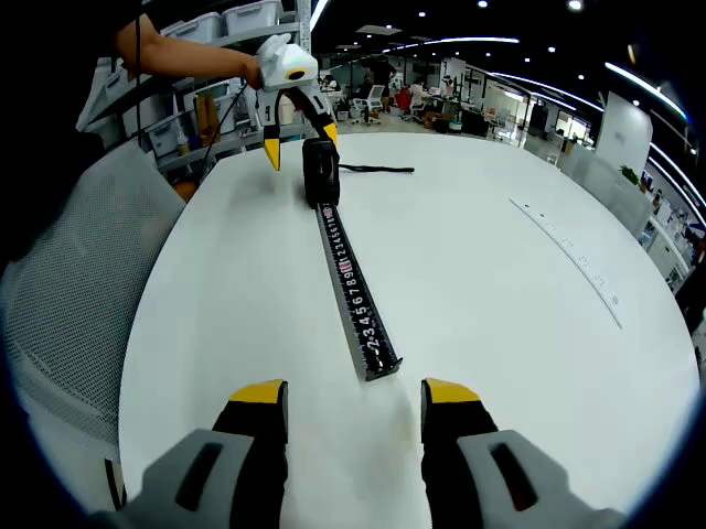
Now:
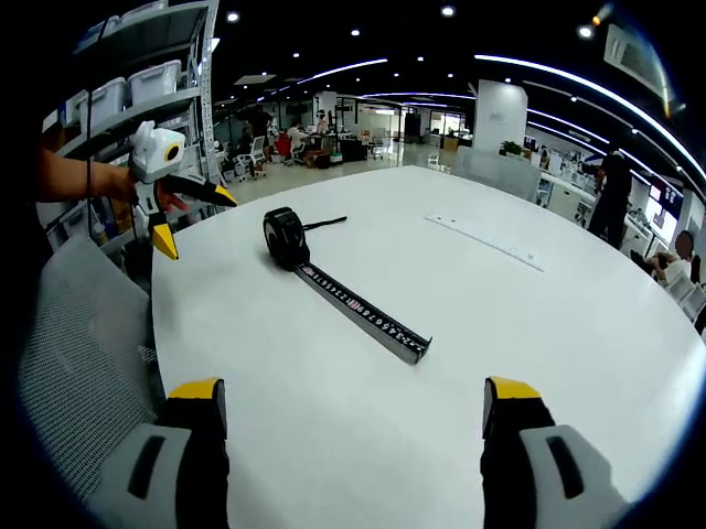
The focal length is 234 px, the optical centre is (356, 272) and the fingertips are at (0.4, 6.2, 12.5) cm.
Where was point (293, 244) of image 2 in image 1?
[321, 178]
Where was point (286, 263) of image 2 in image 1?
[311, 199]
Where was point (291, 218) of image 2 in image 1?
[325, 149]
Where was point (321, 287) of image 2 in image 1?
[327, 233]
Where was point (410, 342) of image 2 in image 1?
[377, 348]
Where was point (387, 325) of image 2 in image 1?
[364, 310]
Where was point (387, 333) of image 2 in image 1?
[356, 321]
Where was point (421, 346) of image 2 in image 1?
[386, 362]
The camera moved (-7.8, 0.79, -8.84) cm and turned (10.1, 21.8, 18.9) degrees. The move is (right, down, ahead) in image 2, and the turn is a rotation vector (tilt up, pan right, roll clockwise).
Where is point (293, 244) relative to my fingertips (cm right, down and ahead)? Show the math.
In image 1: (321, 178)
Lens distortion: small
Without the rotation = (321, 178) rotated by (-10.1, -21.8, -18.9) degrees = (198, 245)
Disparity in x = 198 - 293 = -95 px
Pixels from centre = 198 - 356 = -158 px
Depth = (focal length · move right - pixels from centre · move ahead) / disparity = (234 · (-7.8) - (-158) · (-8.84)) / (-95) = (-1825.2 - 1396.72) / (-95) = -3221.92 / (-95) = 33.9 cm
Right of the camera ≈ -9.4 cm
Down from the camera ≈ -4.3 cm
Offset = (right, down, depth) - fingertips = (-9.4, -4.3, 33.9) - (0.4, 6.2, 12.5) = (-9.8, -10.5, 21.4) cm
Between the fingers? no
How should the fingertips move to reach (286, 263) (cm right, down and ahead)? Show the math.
In image 1: (311, 199)
Lens distortion: small
Without the rotation = (311, 199) rotated by (-10.1, -21.8, -18.9) degrees = (192, 270)
Disparity in x = 192 - 286 = -94 px
Pixels from centre = 192 - 356 = -164 px
Depth = (focal length · move right - pixels from centre · move ahead) / disparity = (234 · (-7.8) - (-164) · (-8.84)) / (-94) = (-1825.2 - 1449.76) / (-94) = -3274.96 / (-94) = 34.8 cm
Right of the camera ≈ -10.9 cm
Down from the camera ≈ -1.4 cm
Offset = (right, down, depth) - fingertips = (-10.9, -1.4, 34.8) - (0.4, 6.2, 12.5) = (-11.3, -7.6, 22.3) cm
Between the fingers? no
